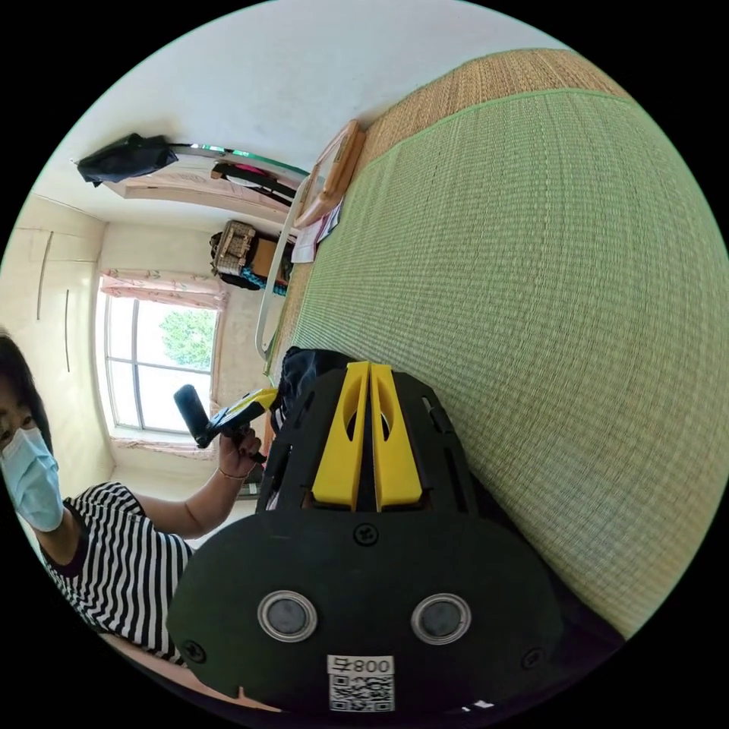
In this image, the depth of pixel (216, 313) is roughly 302.1 centimeters.
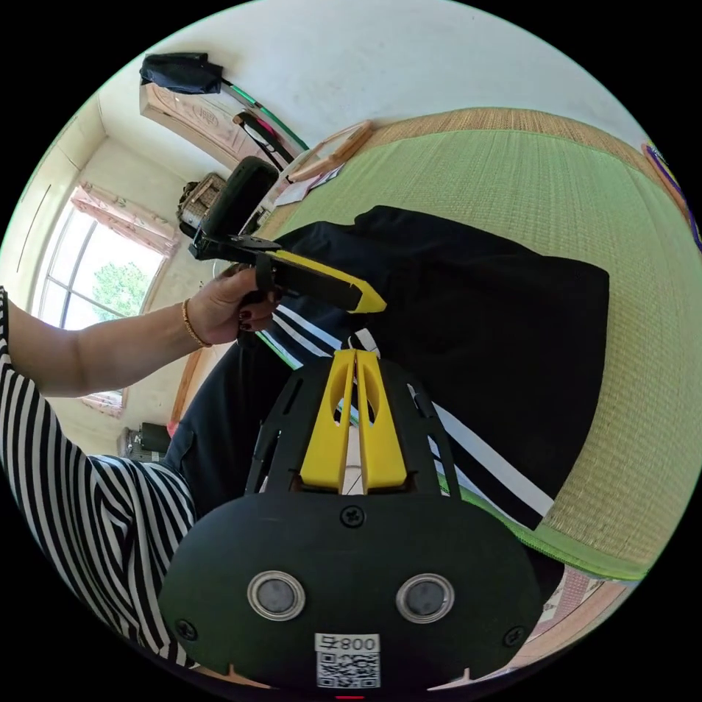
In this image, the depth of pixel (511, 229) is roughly 25.2 centimeters.
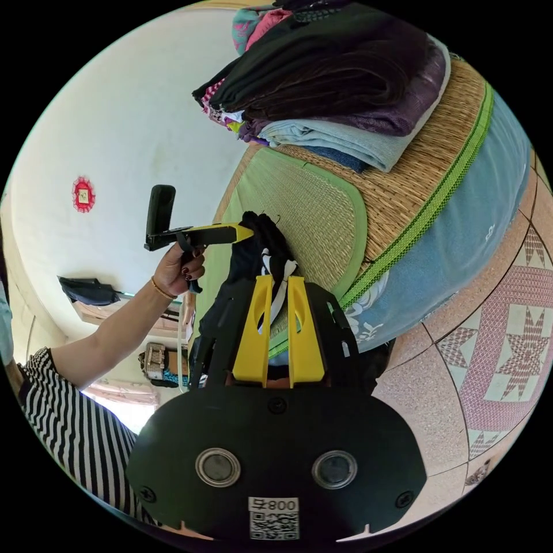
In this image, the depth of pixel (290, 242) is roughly 33.3 centimeters.
